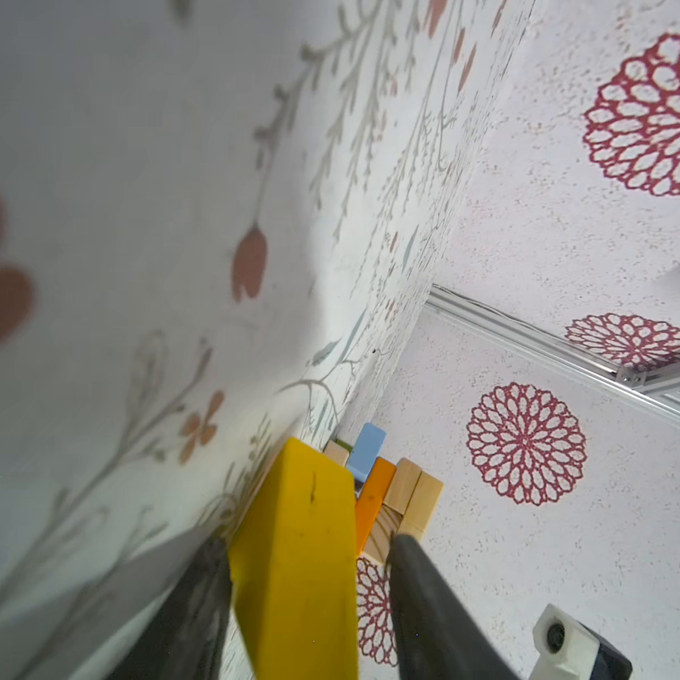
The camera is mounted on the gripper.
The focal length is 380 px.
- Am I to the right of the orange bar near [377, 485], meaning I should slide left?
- no
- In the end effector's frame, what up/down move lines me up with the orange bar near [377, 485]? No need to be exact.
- Go 10 cm down.
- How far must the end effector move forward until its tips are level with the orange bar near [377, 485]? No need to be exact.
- Something like 12 cm.
